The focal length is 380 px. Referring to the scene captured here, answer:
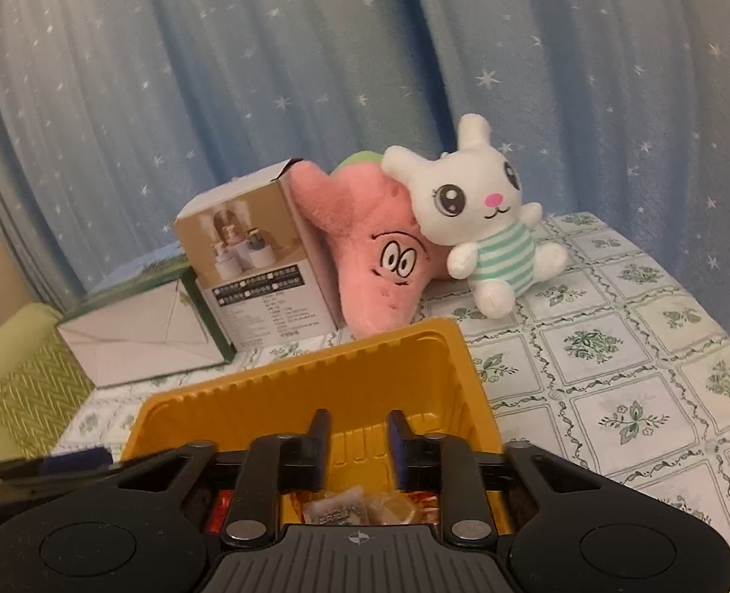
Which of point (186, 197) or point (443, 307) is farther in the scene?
point (186, 197)

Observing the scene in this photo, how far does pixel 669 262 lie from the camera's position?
21.22 inches

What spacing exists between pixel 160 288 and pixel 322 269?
0.187m

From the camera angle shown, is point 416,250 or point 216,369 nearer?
point 416,250

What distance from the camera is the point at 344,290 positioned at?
393 millimetres

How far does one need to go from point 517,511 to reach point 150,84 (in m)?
0.855

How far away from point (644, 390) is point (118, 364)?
60.4 centimetres

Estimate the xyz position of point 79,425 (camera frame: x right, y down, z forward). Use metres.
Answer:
(-0.408, 0.175, 0.413)

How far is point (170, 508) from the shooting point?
0.182 feet

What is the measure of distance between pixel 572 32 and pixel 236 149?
0.635 m

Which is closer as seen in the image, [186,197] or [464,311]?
[464,311]

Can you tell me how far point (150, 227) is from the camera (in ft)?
2.662

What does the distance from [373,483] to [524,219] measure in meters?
0.278

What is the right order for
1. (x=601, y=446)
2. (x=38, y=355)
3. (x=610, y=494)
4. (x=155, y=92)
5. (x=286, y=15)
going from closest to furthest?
(x=610, y=494) → (x=601, y=446) → (x=286, y=15) → (x=155, y=92) → (x=38, y=355)

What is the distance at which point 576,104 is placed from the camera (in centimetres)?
45.9

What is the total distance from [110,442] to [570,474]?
479 millimetres

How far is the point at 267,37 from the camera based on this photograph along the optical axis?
52.6 centimetres

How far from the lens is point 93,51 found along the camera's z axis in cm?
55.4

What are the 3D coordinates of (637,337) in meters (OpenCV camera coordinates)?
(0.237, 0.030, 0.272)

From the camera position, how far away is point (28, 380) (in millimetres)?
800

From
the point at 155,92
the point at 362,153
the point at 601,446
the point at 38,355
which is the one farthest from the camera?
the point at 38,355

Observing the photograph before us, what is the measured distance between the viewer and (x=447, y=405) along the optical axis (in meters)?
0.247

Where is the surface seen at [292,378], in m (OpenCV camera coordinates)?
(-0.053, 0.060, 0.273)
